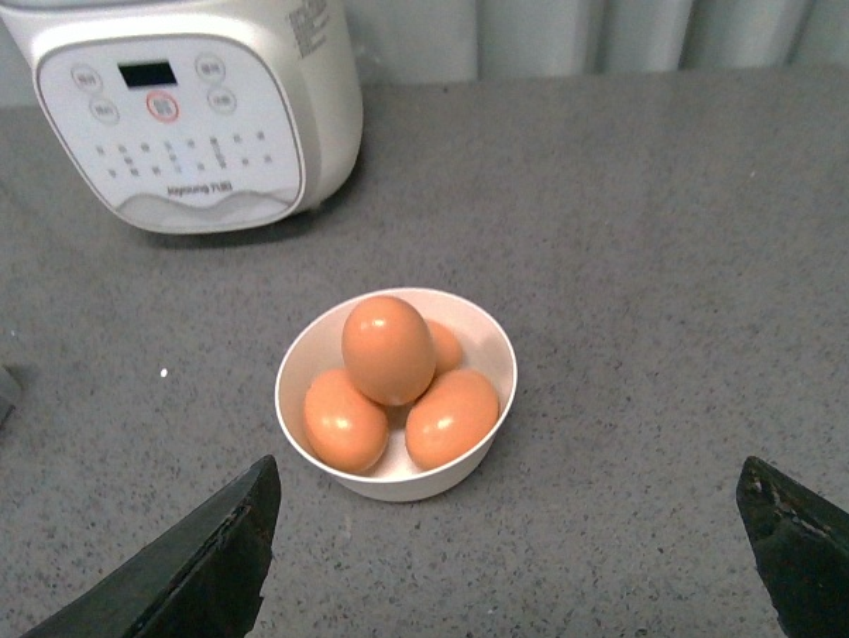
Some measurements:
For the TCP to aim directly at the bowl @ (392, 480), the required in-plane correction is 0.03 m left and 0.10 m down.
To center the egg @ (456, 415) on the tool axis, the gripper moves 0.01 m left and 0.09 m down.
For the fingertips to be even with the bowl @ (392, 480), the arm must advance 0.10 m.
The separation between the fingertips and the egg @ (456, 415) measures 0.16 m.
